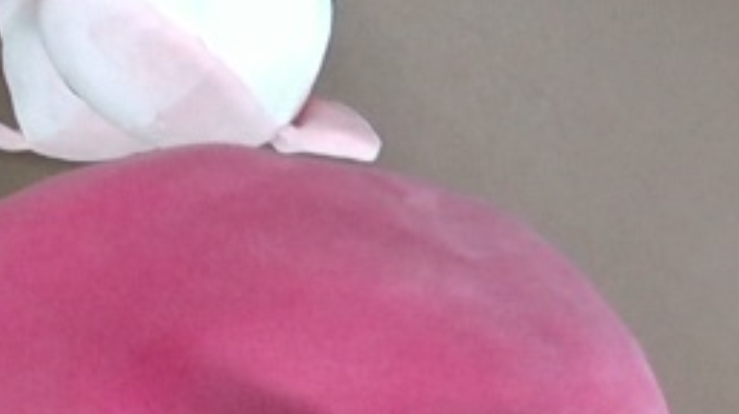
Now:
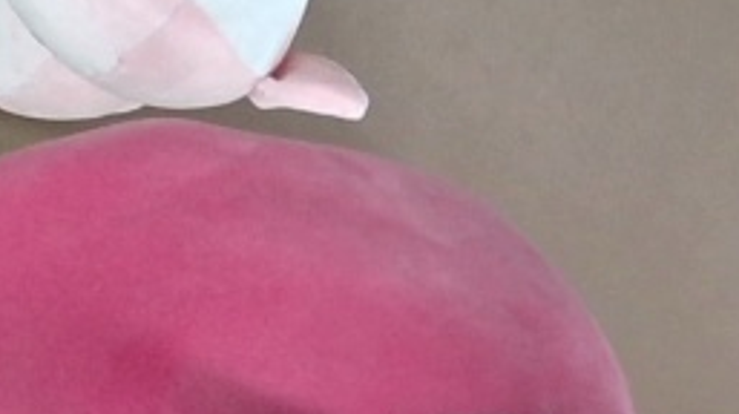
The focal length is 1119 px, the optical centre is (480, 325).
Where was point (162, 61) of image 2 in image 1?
[196, 117]
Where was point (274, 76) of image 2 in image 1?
[295, 124]
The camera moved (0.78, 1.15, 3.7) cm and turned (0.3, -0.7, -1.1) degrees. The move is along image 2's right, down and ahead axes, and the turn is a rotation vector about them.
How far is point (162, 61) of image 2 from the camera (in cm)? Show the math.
Match in image 1: (196, 117)
Lens distortion: small
Without the rotation = (196, 117) rotated by (-0.3, 0.7, 1.1) degrees = (215, 118)
Disparity in y = 118 − 61 = 57 px
Pixels from centre = 118 − 325 = -207 px
Depth = (focal length × move down − pixels from centre × move ahead) ÷ disparity = (1119 × 1.15 − (-207) × 3.7) ÷ 57 = (1286.85 − (-765.9)) ÷ 57 = 2052.75 ÷ 57 = 36.0 cm
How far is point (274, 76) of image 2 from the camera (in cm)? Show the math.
Match in image 1: (295, 124)
Lens distortion: small
Without the rotation = (295, 124) rotated by (-0.3, 0.7, 1.1) degrees = (313, 127)
Disparity in y = 127 − 76 = 51 px
Pixels from centre = 127 − 325 = -198 px
Depth = (focal length × move down − pixels from centre × move ahead) ÷ disparity = (1119 × 1.15 − (-198) × 3.7) ÷ 51 = (1286.85 − (-732.6)) ÷ 51 = 2019.45 ÷ 51 = 39.6 cm
